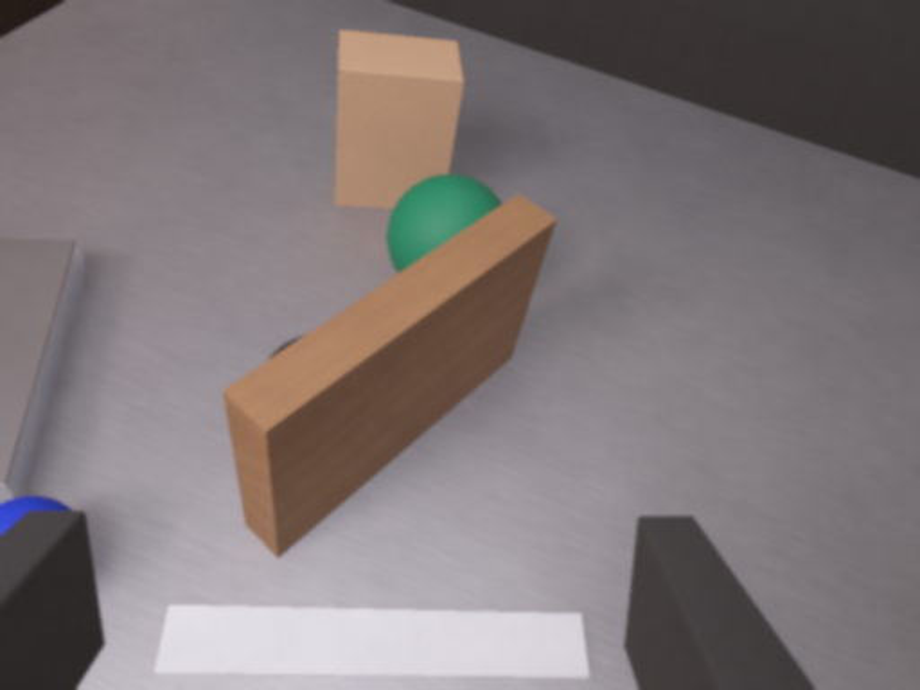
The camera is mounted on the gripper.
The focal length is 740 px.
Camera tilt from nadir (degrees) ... 40
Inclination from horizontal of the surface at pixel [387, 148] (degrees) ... 90
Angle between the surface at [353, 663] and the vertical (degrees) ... 89
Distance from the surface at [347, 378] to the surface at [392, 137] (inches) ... 8.0
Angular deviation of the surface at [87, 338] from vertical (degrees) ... 90
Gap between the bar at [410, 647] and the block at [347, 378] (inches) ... 0.8
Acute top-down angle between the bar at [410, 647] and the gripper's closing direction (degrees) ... 2
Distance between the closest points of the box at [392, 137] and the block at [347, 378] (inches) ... 3.9
